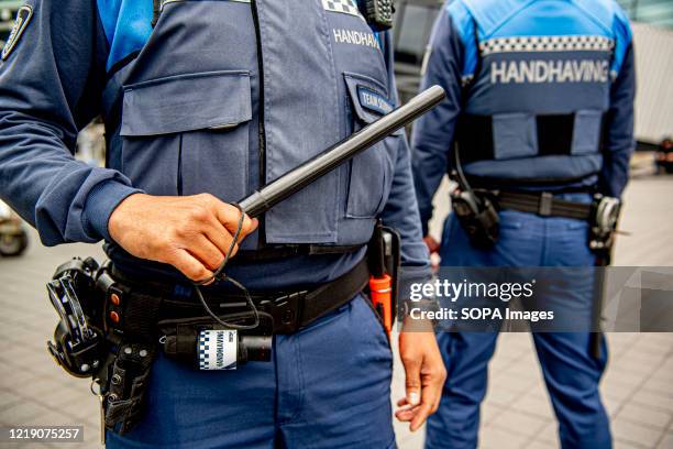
I'm curious how wide the belt buckle at (285,311) is. Answer in cm. No need to be exact.
Answer:
My estimate is 6 cm.
How wide do my fingers need to spread to hold the lanyard cord in cm? No need to be exact.
Answer:
6 cm wide.
How far apart are the belt buckle at (285,311) and the black pouch on belt at (128,386) in real space, point to point in cm? No need to be exact.
Answer:
Roughly 21 cm in a straight line.
